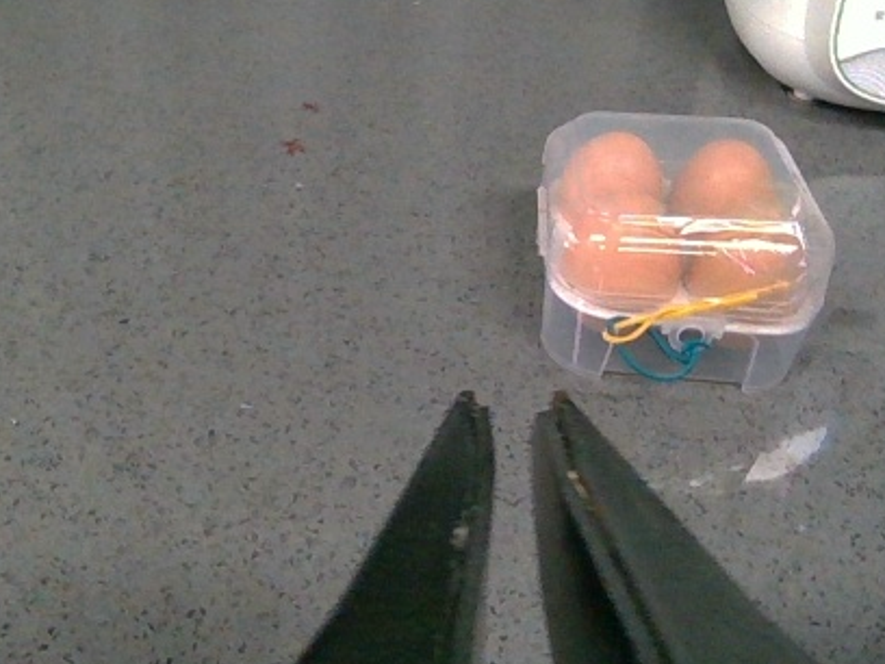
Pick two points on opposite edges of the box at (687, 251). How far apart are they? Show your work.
True size ~ 9.9 cm
Edge pixels: (538, 244), (831, 258)
Size in the image = sqrt((831 - 538)**2 + (258 - 244)**2) = 293 px
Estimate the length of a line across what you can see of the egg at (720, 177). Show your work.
True size ~ 3.4 cm
Edge pixels: (677, 177), (773, 177)
Size in the image = 773 - 677 = 96 px
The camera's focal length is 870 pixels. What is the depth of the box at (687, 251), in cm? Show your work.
Depth = focal length * true size / size in the image = 870 * 9.9 / 293 = 29.4 cm
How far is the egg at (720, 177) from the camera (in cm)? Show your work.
Depth = focal length * true size / size in the image = 870 * 3.4 / 96 = 30.8 cm
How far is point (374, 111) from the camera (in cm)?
48.9
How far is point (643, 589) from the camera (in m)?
0.07
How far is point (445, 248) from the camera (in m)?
0.38
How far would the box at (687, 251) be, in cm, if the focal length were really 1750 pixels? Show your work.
Depth = focal length * true size / size in the image = 1750 * 9.9 / 293 = 59.1 cm
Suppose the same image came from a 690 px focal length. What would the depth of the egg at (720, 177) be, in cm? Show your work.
Depth = focal length * true size / size in the image = 690 * 3.4 / 96 = 24.4 cm
